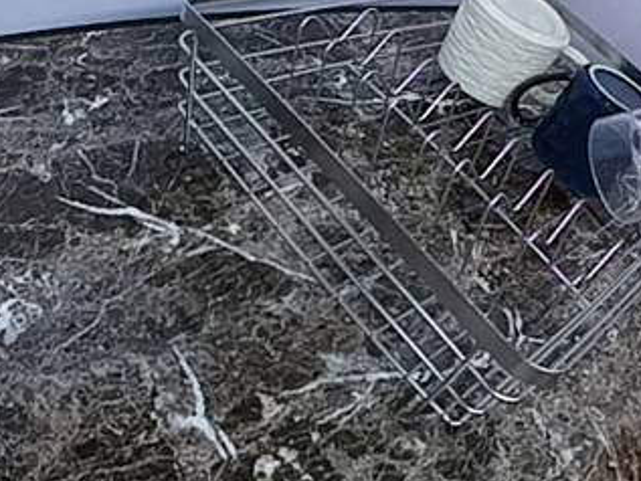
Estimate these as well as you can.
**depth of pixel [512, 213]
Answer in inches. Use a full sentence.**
Pixel [512, 213] lies at roughly 22.1 inches from the camera.

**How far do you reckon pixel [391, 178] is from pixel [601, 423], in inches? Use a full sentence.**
The 3D distance between pixel [391, 178] and pixel [601, 423] comes to 9.4 inches.

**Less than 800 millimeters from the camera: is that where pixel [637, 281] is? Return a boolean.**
True

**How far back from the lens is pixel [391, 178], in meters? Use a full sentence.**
From where the picture was taken, pixel [391, 178] is about 0.530 meters away.

